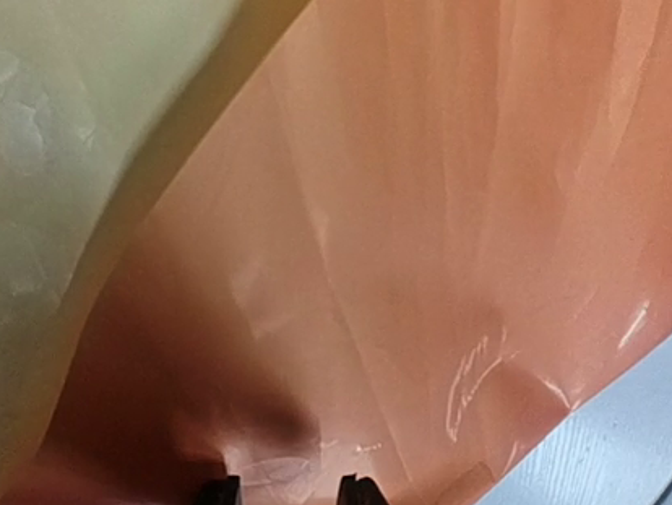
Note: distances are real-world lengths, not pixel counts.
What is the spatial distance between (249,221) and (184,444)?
0.04 meters

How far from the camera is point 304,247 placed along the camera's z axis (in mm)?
89

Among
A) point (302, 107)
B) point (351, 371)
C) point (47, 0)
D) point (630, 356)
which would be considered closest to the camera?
point (47, 0)

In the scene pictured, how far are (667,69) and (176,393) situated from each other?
0.18 meters

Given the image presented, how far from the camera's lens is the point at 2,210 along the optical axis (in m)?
0.06

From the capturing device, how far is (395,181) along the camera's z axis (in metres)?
0.10

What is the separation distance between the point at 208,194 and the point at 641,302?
181 mm

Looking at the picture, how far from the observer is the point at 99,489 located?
0.259ft

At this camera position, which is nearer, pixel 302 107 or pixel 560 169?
pixel 302 107

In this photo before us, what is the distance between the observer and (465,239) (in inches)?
4.46

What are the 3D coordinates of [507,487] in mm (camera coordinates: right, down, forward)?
(57, 78, 167)

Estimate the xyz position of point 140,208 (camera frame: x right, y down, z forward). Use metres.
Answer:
(-0.026, -0.006, 0.072)

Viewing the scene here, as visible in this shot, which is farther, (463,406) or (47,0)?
(463,406)

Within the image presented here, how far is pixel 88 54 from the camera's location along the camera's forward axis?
6.2 centimetres

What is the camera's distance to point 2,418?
6.7cm

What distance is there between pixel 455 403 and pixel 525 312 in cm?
3.0

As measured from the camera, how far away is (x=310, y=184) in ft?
0.28

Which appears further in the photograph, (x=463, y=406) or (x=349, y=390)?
(x=463, y=406)

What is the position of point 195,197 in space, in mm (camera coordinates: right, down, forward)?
(-20, -8, 76)

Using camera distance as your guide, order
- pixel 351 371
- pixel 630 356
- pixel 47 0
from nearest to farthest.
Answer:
1. pixel 47 0
2. pixel 351 371
3. pixel 630 356

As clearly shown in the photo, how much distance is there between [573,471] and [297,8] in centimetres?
20.5

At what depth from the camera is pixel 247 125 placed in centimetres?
7.7

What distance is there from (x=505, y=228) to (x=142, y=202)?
0.267 feet
